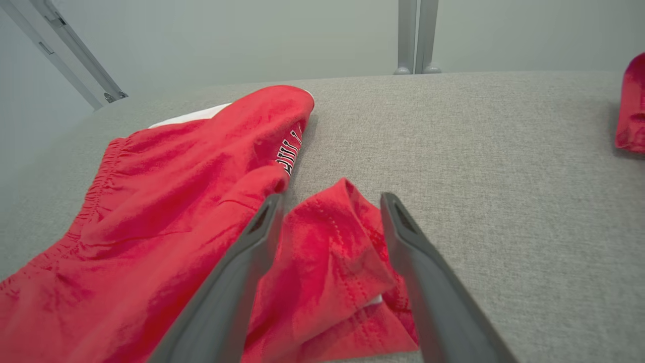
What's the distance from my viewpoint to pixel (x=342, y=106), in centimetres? Its depth is about 27.5 cm.
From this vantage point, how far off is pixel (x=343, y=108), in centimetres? I'd say 27.2 cm.
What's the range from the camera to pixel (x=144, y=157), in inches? 8.5 in.
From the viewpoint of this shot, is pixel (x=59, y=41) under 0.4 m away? No
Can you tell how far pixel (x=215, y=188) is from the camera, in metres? 0.166 m or so.
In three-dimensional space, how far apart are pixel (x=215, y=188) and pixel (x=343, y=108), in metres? Estimated: 0.165 m.
